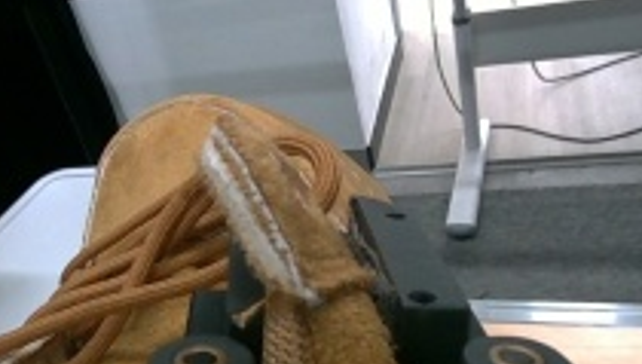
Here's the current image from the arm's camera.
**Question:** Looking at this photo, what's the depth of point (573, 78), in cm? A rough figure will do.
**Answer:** 209 centimetres

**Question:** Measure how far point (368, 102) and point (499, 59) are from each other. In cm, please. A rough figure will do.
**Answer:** 37 centimetres

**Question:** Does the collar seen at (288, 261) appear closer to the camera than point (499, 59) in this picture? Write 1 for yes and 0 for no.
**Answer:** 1

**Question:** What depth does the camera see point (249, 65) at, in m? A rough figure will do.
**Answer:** 1.79 metres

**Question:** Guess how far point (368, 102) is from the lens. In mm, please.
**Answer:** 1890 millimetres

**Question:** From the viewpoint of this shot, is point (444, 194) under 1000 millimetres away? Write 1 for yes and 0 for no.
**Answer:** 0

